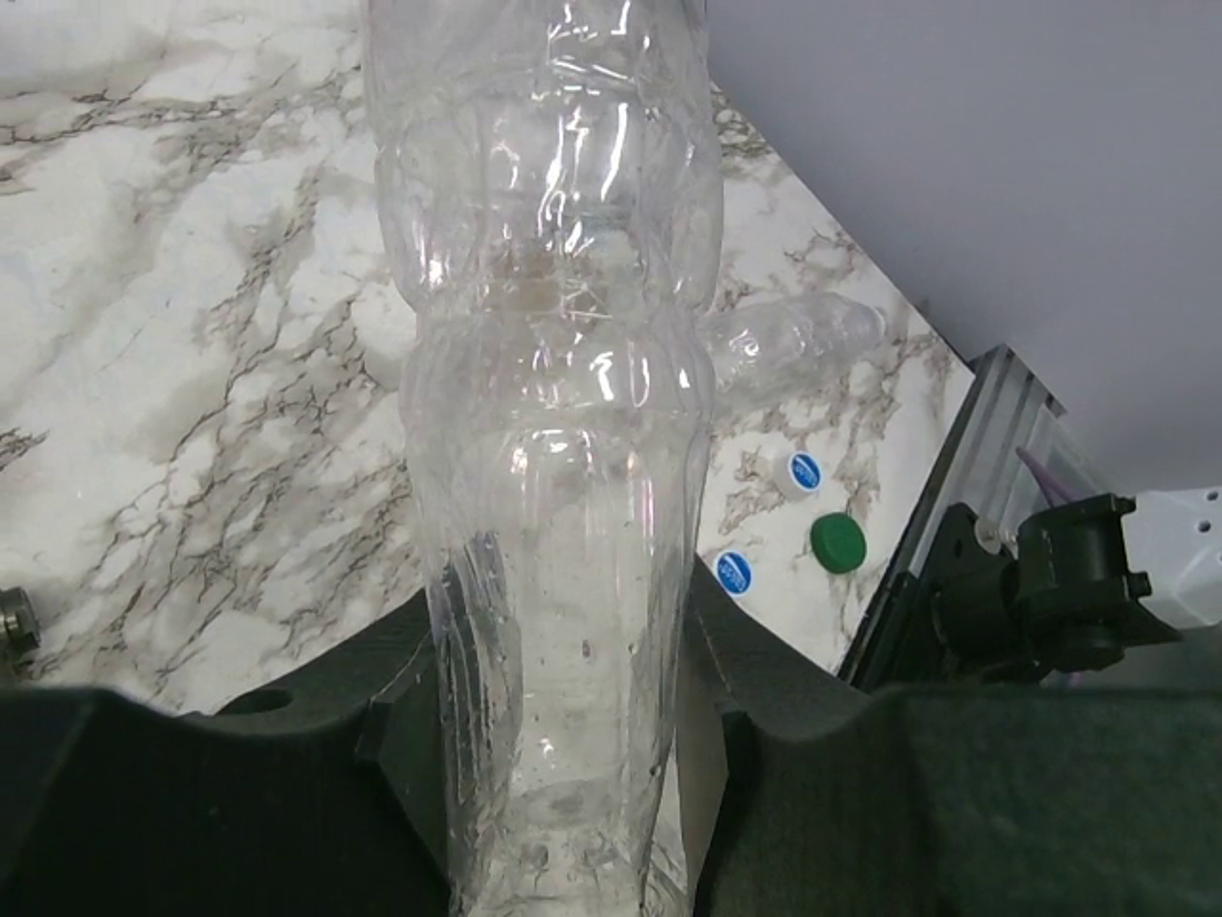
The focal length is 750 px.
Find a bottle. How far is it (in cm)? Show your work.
Pixel: (783, 348)
Edge pixels: (785, 298), (804, 389)
Span in the image = √((804 − 785)² + (389 − 298)²) = 93 px
True span ≈ 6.2 cm
Depth = focal length × true span / span in the image = 750 × 6.2 / 93 = 50.0 cm
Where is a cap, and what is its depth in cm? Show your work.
Pixel: (837, 539)
Edge pixels: (825, 517), (851, 570)
Span in the image = √((851 − 825)² + (570 − 517)²) = 59 px
True span ≈ 3.9 cm
Depth = focal length × true span / span in the image = 750 × 3.9 / 59 = 49.6 cm
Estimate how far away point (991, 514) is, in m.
0.606
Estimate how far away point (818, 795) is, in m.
0.049
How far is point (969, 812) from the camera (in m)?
0.034
